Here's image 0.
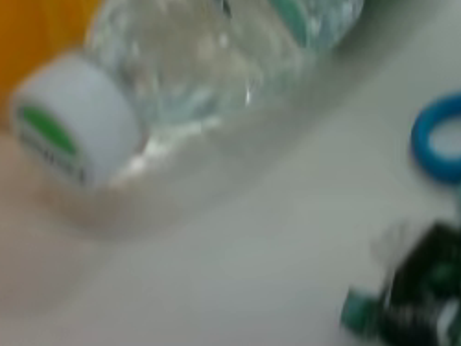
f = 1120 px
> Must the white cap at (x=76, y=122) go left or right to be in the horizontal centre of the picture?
right
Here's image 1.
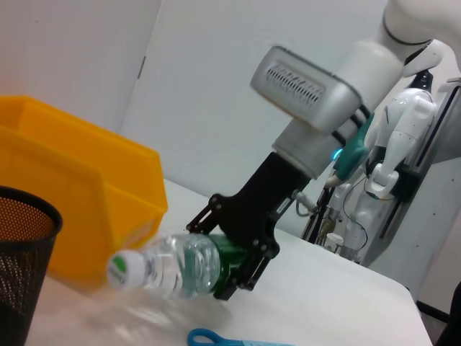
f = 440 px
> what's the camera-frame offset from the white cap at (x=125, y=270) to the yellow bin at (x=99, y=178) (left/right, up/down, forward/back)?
left 3.1 cm; up 7.4 cm; forward 3.5 cm
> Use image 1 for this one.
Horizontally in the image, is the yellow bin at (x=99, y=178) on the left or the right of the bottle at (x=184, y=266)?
left
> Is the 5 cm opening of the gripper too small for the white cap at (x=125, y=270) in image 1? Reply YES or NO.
NO
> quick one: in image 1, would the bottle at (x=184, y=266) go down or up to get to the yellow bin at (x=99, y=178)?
up
